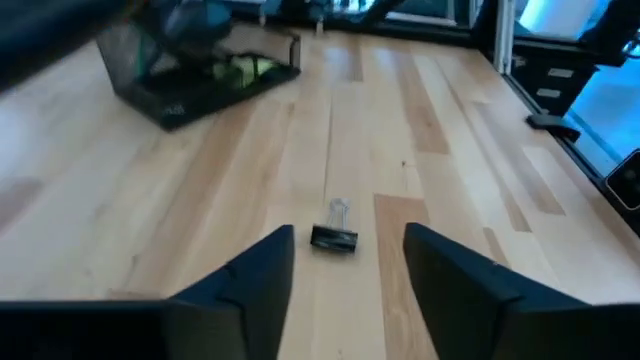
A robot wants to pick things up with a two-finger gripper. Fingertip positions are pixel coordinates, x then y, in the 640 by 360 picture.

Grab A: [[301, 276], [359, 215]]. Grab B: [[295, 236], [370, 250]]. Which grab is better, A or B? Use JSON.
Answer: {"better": "B", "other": "slips"}

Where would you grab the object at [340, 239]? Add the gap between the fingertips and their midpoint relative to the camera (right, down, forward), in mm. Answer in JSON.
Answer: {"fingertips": [[297, 231], [369, 251]], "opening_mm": 56, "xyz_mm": [8, 43, 242]}

